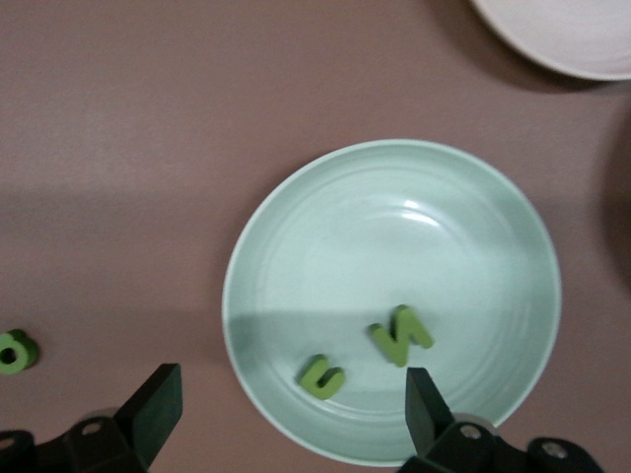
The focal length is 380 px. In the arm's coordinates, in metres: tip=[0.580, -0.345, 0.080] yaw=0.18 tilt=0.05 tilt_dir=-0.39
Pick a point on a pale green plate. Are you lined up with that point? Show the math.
Pale green plate: pixel (386, 224)
Spot straight below the gripper: (297, 325)
Error right in the image ≈ 0.056 m
Error up in the image ≈ 0.063 m
Image right, in the arm's axes = (cos(yaw), sin(yaw)) = (cos(0.18), sin(0.18)) = (0.984, 0.179)
Image up, in the arm's axes = (-sin(yaw), cos(yaw)) = (-0.179, 0.984)
Move = error right × image right + error up × image up = 0.056 × (0.984, 0.179) + 0.063 × (-0.179, 0.984) = (0.044, 0.072) m
Goal = tip + move = (0.580, -0.345) + (0.044, 0.072) = (0.624, -0.273) m
Length of the move = √(0.044² + 0.072²) = 0.084 m
Lined up (within 0.02 m)? 0.084 ≥ 0.02, so no
